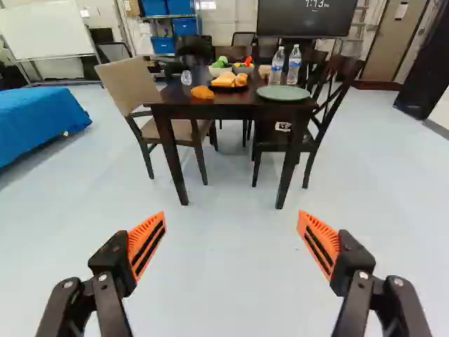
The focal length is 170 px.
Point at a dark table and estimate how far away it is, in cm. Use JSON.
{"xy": [239, 111], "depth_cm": 76.1}
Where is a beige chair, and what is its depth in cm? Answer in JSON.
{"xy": [131, 83], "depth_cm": 109.9}
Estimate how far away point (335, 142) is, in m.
1.904
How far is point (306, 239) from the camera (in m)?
0.160
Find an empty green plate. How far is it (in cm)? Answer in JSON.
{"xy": [283, 93], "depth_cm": 82.8}
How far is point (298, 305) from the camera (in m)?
0.783
